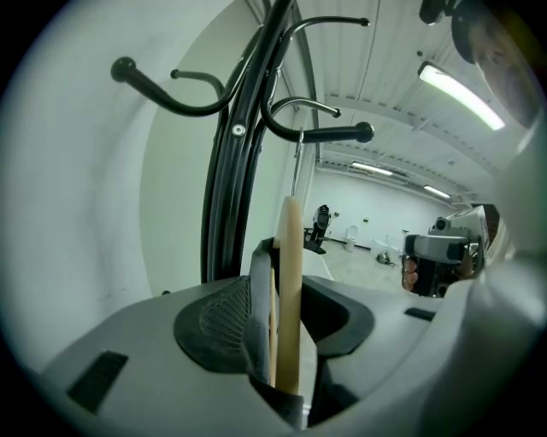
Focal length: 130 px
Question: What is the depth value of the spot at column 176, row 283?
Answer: 50.7 centimeters

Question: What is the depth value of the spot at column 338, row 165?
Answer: 391.6 centimeters

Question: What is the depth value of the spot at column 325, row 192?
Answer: 429.5 centimeters

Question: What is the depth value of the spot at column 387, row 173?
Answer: 272.8 centimeters

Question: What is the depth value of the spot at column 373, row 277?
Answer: 239.3 centimeters

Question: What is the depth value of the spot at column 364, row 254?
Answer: 361.2 centimeters

